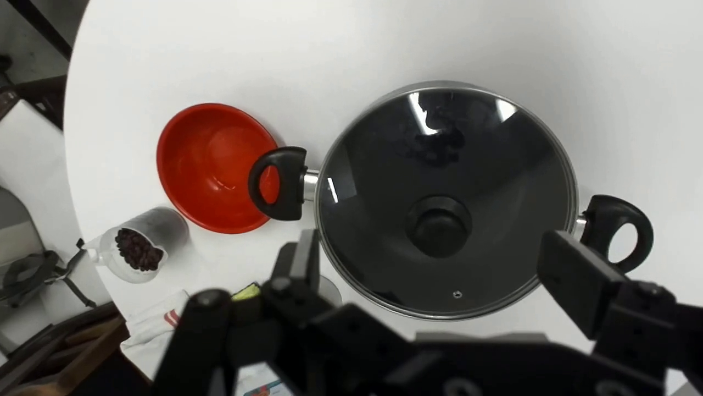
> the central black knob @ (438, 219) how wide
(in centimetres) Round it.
Roughly 6 centimetres
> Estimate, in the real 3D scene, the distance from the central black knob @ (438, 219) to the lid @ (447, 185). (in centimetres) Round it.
Roughly 4 centimetres
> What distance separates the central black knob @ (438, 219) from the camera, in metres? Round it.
Roughly 0.35 metres
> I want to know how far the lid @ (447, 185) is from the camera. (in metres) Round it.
Roughly 0.37 metres
